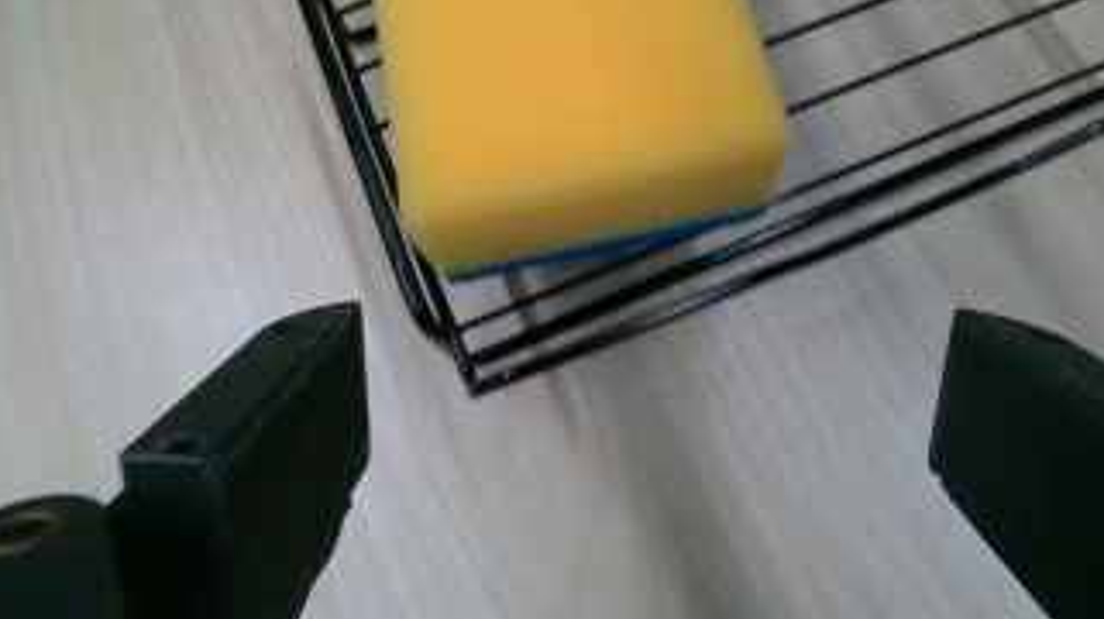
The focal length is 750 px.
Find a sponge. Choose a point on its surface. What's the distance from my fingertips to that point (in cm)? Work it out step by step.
Where the fingertips would meet: at (635, 332), depth ~ 11.2 cm
Sponge: at (589, 128), depth ~ 13.1 cm
Ahead = object depth - fingertip depth = 13.1 - 11.2 = 1.9 cm
Right of the fingertips ~ -0.7 cm
Down from the fingertips ~ -3.4 cm
Straight-line distance = sqrt(ahead**2 + right**2 + down**2) = sqrt(1.9**2 + (-0.7)**2 + (-3.4)**2) = 4.0 cm
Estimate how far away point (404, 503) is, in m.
0.181
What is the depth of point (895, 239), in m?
0.192
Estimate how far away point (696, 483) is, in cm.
17.8
